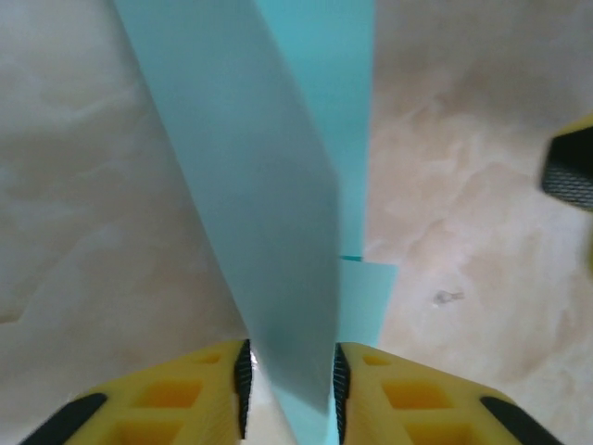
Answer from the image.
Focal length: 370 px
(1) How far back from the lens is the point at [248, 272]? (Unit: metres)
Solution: 0.109 metres or so.
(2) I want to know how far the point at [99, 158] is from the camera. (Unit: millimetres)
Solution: Looks like 93 millimetres.
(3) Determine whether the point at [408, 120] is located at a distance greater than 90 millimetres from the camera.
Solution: yes
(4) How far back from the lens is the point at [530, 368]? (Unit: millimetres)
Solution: About 164 millimetres.
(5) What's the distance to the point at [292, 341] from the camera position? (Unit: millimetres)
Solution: 113 millimetres.
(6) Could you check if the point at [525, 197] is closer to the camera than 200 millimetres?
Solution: yes
